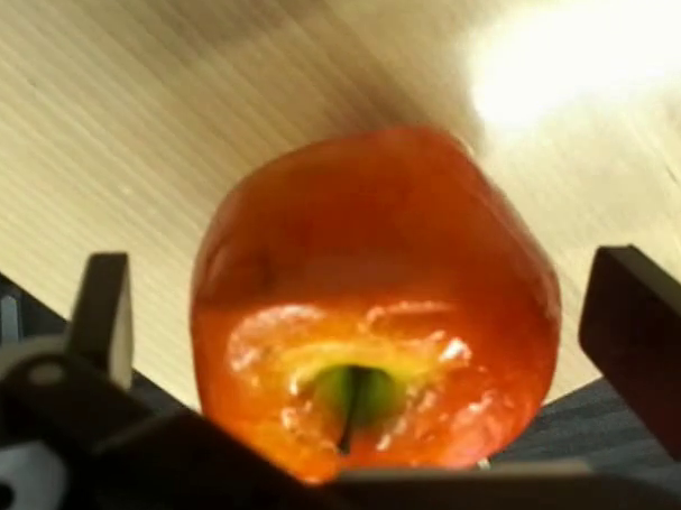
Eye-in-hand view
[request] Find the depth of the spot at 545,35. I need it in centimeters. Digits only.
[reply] 20.0
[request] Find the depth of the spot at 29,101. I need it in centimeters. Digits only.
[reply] 19.8
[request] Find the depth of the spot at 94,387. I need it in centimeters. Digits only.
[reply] 10.2
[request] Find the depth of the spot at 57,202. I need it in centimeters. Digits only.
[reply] 21.5
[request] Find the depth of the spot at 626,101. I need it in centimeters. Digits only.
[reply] 21.2
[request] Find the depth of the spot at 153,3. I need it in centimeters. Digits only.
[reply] 18.7
